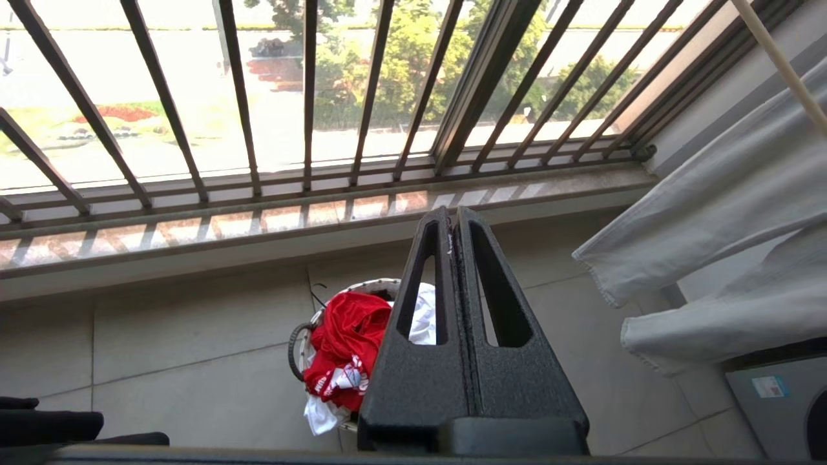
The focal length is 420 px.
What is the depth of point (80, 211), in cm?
100.6
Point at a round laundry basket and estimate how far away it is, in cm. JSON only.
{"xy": [386, 286], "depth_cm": 110.2}
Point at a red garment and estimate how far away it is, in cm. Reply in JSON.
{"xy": [345, 340], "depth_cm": 94.2}
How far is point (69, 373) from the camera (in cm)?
117.1
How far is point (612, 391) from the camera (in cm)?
146.5
